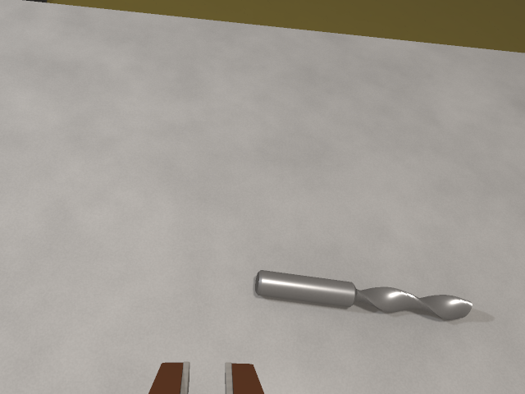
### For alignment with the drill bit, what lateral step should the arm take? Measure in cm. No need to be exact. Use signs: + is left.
-6

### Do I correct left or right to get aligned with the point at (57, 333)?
left

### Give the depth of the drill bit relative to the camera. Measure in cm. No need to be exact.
20

